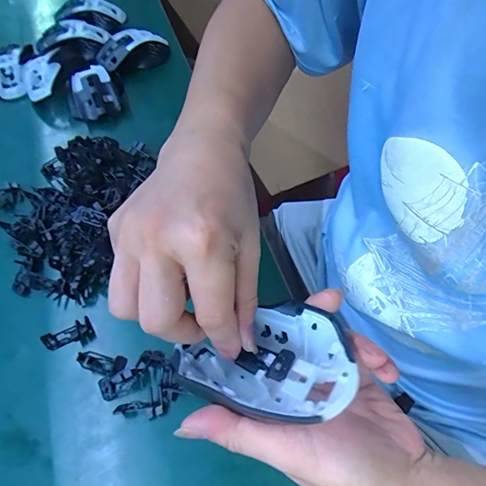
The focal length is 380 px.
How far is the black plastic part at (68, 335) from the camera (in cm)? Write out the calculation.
Edges: (46, 348), (93, 327)
Actual size ≈ 5.1 cm
Apparent size = √((93 − 46)² + (348 − 327)²) = 51 px
Distance = focal length × actual size / apparent size = 380 × 5.1 / 51 = 38.0 cm
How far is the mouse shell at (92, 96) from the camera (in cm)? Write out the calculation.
Edges: (95, 64), (95, 121)
Actual size ≈ 8.2 cm
Apparent size = 121 − 64 = 57 px
Distance = focal length × actual size / apparent size = 380 × 8.2 / 57 = 54.7 cm
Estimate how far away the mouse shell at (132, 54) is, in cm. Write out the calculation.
Edges: (95, 58), (168, 42)
Actual size ≈ 11.9 cm
Apparent size = √((168 − 95)² + (58 − 42)²) = 75 px
Distance = focal length × actual size / apparent size = 380 × 11.9 / 75 = 60.3 cm
